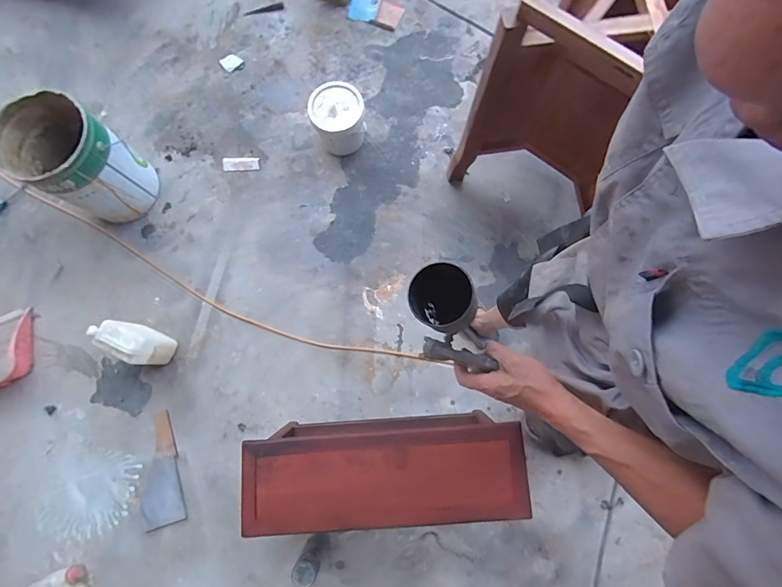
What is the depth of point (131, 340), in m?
1.20
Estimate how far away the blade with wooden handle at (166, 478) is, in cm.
126.7
